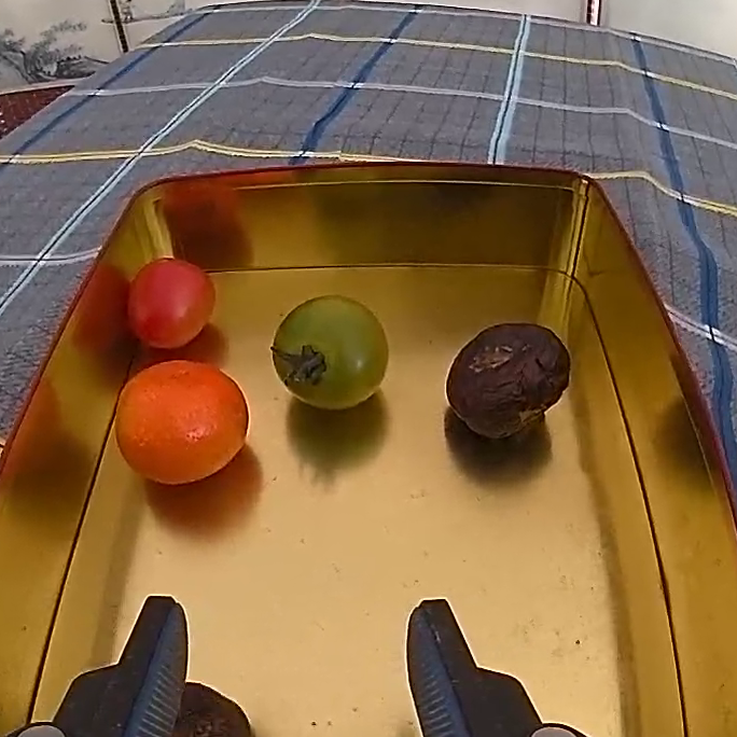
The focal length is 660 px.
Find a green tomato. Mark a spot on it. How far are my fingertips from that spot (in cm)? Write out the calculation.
Where the fingertips would meet: at (291, 614), depth ≈ 13.1 cm
Green tomato: at (331, 350), depth ≈ 19.7 cm
Ahead = object depth − fingertip depth = 19.7 − 13.1 = 6.6 cm
Right of the fingertips ≈ 1.2 cm
Down from the fingertips ≈ -6.2 cm
Total distance = √(ahead² + right² + down²) = √(6.6² + 1.2² + (-6.2)²) = 9.1 cm
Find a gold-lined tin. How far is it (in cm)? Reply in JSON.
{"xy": [647, 469], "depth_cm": 18.0}
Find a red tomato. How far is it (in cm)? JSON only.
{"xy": [169, 302], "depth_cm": 22.9}
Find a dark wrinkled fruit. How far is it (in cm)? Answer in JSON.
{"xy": [509, 379], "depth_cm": 18.8}
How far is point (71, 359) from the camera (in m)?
0.193
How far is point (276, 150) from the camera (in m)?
0.342
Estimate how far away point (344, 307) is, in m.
0.202
